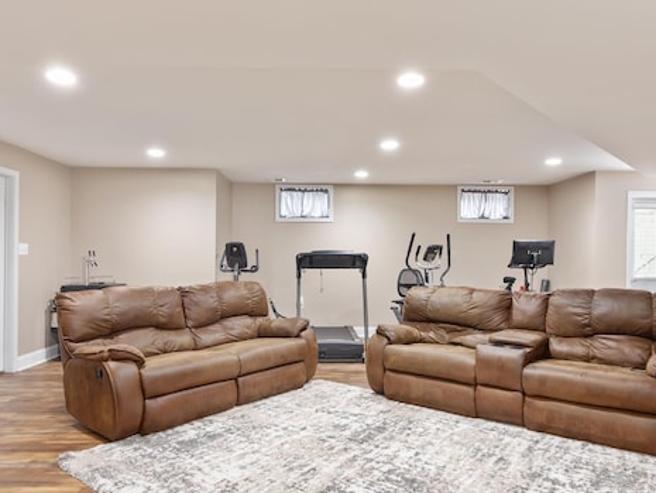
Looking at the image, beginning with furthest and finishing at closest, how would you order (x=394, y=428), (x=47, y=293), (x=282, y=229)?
(x=282, y=229)
(x=47, y=293)
(x=394, y=428)

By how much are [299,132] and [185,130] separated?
3.68ft

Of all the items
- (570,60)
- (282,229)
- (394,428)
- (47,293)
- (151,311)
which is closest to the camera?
(570,60)

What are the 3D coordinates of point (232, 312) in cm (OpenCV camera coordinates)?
(-97, 67, 463)

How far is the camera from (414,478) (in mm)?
2553

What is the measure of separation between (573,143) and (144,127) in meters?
4.35

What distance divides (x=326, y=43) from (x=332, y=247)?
5.31m

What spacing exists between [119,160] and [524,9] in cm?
519

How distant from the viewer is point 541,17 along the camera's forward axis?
82.9 inches

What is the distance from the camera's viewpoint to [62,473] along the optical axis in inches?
104

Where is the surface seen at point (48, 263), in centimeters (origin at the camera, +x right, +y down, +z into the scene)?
(-353, 22, 579)

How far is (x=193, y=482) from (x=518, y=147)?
4525 millimetres

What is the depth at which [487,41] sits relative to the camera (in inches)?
93.4

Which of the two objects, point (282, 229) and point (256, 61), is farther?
point (282, 229)

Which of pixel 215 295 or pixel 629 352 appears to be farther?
pixel 215 295

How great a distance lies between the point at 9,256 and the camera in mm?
5055

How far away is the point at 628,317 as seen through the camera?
3581 millimetres

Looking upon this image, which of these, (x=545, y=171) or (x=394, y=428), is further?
(x=545, y=171)

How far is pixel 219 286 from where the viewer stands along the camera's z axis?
4.65 m

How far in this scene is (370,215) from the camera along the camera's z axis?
7648 millimetres

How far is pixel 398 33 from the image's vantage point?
7.61 feet

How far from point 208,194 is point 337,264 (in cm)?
211

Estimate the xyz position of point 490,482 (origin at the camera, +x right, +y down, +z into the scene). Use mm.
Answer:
(896, 1302, 2517)
